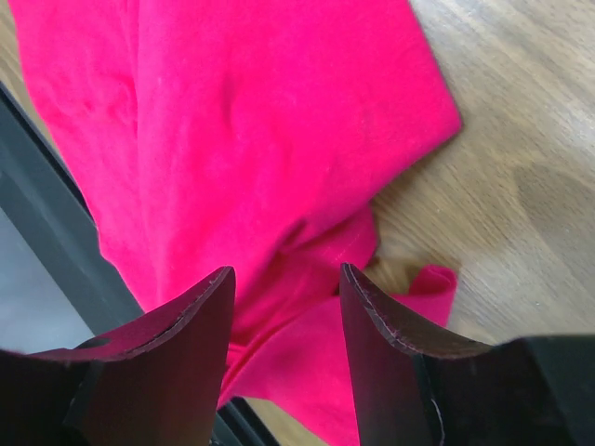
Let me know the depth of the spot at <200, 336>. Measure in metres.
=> 0.096 m
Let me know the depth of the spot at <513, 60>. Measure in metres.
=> 0.141 m
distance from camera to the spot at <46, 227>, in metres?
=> 0.375 m
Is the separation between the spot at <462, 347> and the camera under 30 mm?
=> no
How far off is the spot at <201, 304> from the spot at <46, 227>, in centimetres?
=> 36.1 cm
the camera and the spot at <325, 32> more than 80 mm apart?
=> yes
